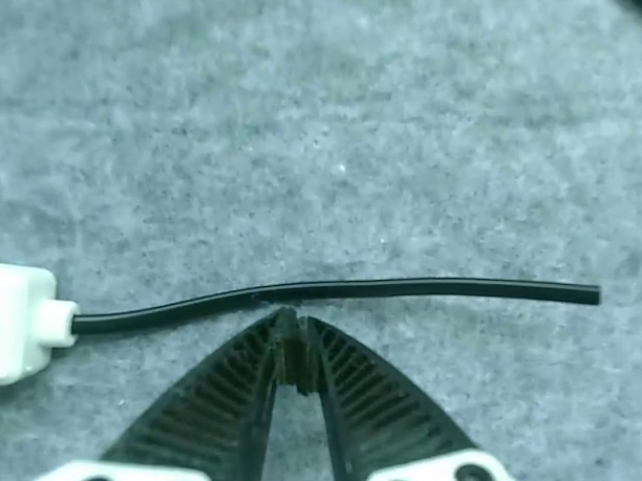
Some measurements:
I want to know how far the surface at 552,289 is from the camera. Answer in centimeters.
11.8 centimeters
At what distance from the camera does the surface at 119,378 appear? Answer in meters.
0.134 meters
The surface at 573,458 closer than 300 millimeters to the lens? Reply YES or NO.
YES
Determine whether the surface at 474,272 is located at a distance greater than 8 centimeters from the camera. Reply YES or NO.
YES
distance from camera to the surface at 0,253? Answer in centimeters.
13.6 centimeters
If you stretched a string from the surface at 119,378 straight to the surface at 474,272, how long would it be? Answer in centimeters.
10.4 centimeters
